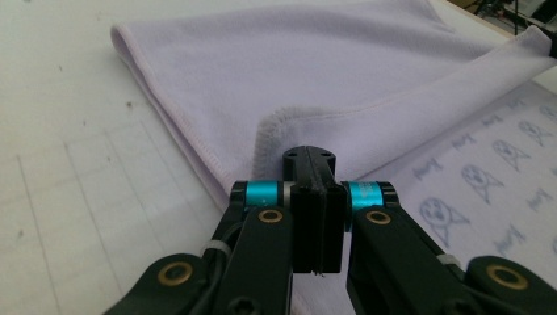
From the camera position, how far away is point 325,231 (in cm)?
8.2

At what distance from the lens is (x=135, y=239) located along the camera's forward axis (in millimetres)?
126

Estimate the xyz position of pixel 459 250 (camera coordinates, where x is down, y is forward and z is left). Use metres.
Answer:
(0.051, 0.155, -0.099)

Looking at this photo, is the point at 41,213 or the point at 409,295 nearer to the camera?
the point at 409,295

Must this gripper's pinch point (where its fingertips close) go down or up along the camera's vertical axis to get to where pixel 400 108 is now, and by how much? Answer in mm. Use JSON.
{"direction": "up", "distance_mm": 41}

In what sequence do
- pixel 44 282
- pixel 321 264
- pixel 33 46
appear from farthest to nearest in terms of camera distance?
pixel 33 46
pixel 44 282
pixel 321 264

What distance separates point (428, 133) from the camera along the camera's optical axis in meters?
0.200

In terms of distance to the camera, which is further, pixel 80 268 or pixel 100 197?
pixel 100 197

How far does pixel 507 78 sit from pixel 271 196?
0.297 m

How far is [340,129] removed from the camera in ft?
0.554

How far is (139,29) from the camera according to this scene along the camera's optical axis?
8.11 inches

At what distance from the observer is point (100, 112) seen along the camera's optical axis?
16.9 centimetres

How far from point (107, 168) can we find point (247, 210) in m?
0.099

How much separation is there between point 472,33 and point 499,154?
254mm

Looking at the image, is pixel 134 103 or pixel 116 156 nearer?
pixel 116 156

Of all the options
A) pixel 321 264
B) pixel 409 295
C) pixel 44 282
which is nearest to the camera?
pixel 409 295

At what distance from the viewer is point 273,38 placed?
248 mm

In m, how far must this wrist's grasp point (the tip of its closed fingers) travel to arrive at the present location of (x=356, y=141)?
0.070

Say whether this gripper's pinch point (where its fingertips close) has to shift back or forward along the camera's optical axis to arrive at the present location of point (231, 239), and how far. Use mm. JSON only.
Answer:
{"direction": "back", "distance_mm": 41}

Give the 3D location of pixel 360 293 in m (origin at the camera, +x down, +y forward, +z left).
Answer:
(0.035, 0.072, -0.021)

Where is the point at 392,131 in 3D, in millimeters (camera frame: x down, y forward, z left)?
(-16, 182, -72)

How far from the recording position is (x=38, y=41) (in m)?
0.199

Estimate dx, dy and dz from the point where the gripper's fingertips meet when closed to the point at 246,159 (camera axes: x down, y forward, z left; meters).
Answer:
(-0.006, 0.048, 0.028)

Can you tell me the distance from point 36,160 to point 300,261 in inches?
5.59

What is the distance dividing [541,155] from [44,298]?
12.97 inches

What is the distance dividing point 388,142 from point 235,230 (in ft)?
0.437

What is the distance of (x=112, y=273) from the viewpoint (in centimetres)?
11.5
